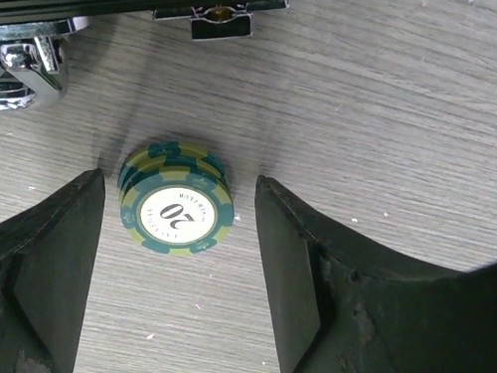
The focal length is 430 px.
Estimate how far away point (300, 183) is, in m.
0.156
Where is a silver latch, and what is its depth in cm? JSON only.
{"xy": [219, 22], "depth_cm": 9.0}
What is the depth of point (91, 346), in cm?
21.2
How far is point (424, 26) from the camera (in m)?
0.124
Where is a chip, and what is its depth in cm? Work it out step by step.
Location: (178, 214)
Endpoints: (172, 142), (180, 254)
Size in pixels = sqrt((180 - 172)**2 + (254 - 142)**2) = 112 px
Physical size ~ 4.1 cm
Depth = focal length * physical size / size in pixels = 430 * 4.1 / 112 = 15.7 cm
